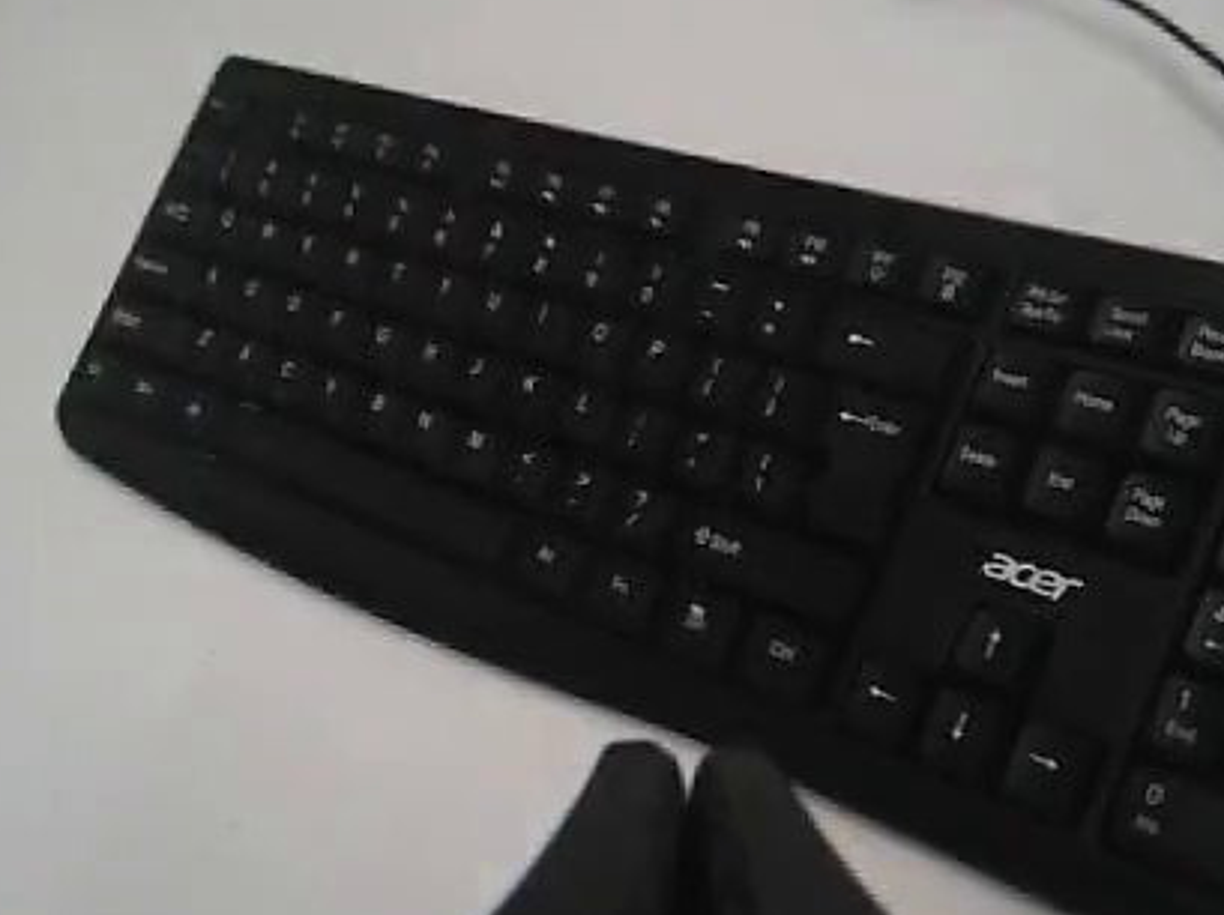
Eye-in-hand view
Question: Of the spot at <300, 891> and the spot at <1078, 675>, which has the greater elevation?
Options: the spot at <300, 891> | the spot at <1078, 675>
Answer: the spot at <1078, 675>

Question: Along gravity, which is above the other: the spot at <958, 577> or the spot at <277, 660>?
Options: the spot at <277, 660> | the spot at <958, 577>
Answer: the spot at <958, 577>

